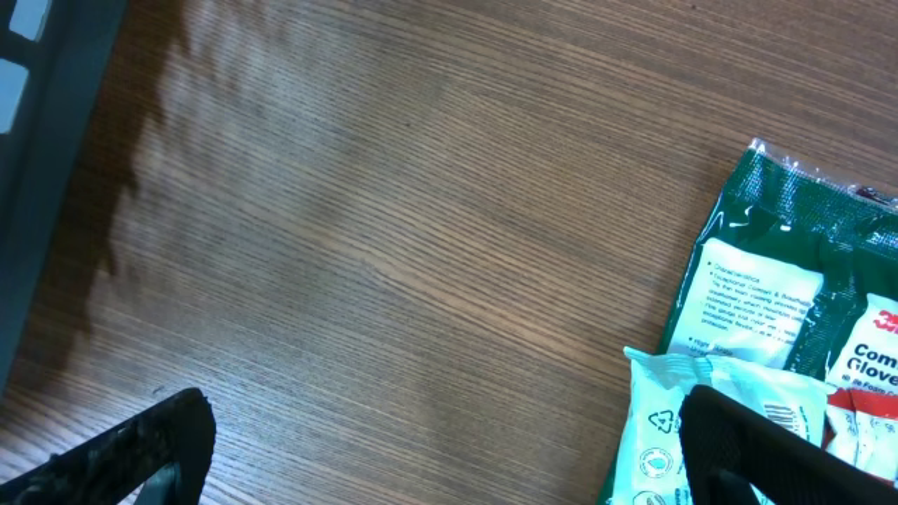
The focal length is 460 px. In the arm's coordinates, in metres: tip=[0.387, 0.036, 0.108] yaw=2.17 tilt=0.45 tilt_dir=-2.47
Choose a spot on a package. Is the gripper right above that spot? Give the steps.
Package: pixel (783, 394)
Spot straight below the gripper: (457, 324)
Error right in the image ≈ 0.134 m
Error up in the image ≈ -0.024 m
Image right, in the arm's axes = (cos(yaw), sin(yaw)) = (cos(2.17), sin(2.17)) = (-0.564, 0.826)
Image up, in the arm's axes = (-sin(yaw), cos(yaw)) = (-0.826, -0.564)
Move = error right × image right + error up × image up = 0.134 × (-0.564, 0.826) + (-0.024) × (-0.826, -0.564) = (-0.056, 0.124) m
Goal = tip + move = (0.387, 0.036) + (-0.056, 0.124) = (0.331, 0.160) m
Length of the move = √((-0.056)² + 0.124²) = 0.136 m
Lined up (within 0.02 m)? 0.136 ≥ 0.02, so no
